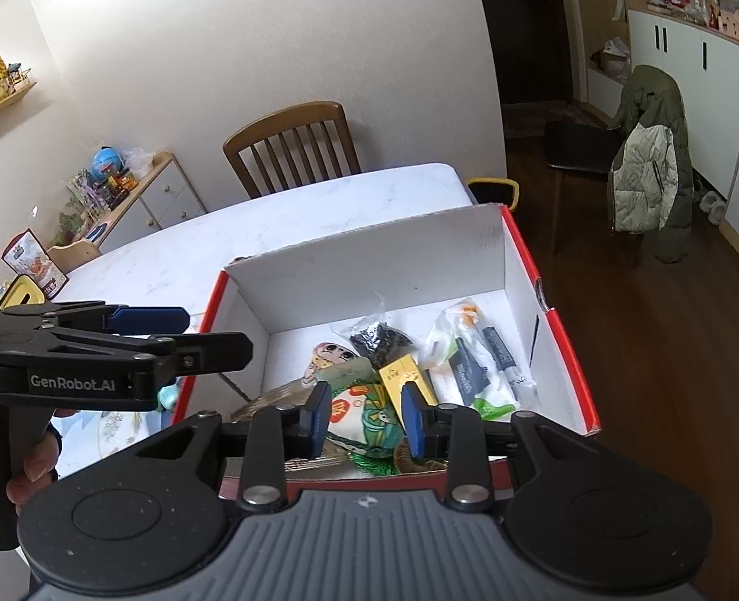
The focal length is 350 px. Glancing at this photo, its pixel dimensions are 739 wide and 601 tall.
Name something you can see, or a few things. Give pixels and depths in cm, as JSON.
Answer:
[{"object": "jacket", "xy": [650, 163], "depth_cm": 79.6}, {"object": "white-green packet", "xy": [475, 363], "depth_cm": 25.2}, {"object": "embroidered pouch", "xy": [361, 415], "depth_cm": 25.7}, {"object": "red-rimmed white cardboard box", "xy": [370, 254], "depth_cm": 33.3}]

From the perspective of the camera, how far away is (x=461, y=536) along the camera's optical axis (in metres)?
0.045

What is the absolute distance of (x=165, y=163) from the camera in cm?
119.0

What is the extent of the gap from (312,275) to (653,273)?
147.6 cm

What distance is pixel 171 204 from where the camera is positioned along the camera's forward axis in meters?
1.216

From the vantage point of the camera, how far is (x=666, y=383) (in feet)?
2.823

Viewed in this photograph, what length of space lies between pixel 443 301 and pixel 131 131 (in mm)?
1495

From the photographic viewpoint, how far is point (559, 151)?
109.2cm

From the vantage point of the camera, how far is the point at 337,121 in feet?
3.429

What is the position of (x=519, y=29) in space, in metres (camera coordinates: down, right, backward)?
(-2.061, 1.138, -1.937)

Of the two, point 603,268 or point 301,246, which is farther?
point 603,268

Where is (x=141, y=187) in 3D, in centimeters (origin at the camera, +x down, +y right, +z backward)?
(-41.3, -82.8, -105.6)

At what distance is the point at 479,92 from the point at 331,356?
1179 mm

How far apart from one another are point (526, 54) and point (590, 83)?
0.555 metres

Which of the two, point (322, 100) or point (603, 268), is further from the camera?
point (603, 268)

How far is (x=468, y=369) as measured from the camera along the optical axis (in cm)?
25.8

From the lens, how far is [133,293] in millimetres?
596
